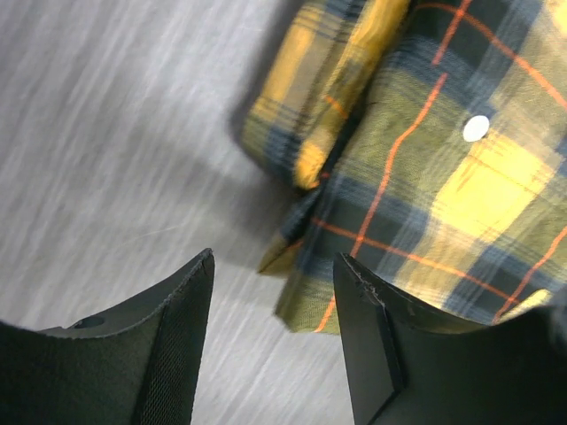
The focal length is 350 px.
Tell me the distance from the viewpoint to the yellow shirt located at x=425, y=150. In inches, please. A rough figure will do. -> 7 in
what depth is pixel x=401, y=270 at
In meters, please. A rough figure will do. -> 0.19 m
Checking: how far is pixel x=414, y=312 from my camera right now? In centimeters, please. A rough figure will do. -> 8 cm
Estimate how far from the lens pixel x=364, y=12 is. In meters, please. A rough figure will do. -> 0.15 m
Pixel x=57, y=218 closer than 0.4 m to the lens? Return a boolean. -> true
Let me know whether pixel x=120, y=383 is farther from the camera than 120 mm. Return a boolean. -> false
